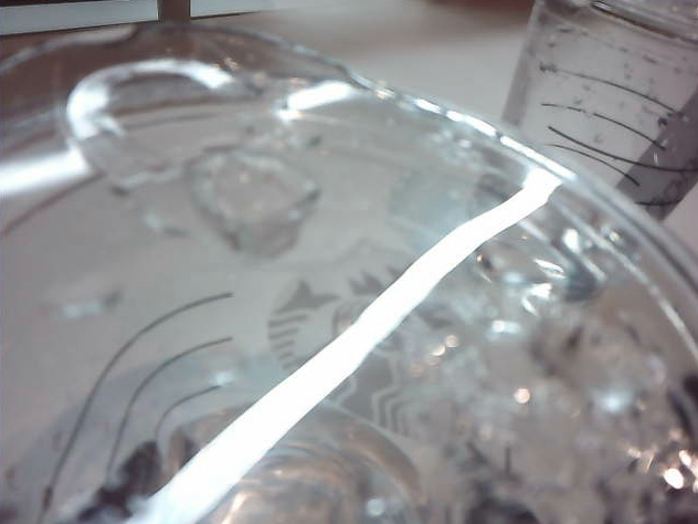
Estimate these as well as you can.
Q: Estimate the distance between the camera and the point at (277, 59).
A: 376 millimetres.
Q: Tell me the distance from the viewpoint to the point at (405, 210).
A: 262 millimetres.
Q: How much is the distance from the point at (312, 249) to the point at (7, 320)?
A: 116 millimetres.
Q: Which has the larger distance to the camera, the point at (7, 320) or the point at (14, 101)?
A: The point at (14, 101).
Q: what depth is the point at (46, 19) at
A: 348 millimetres.
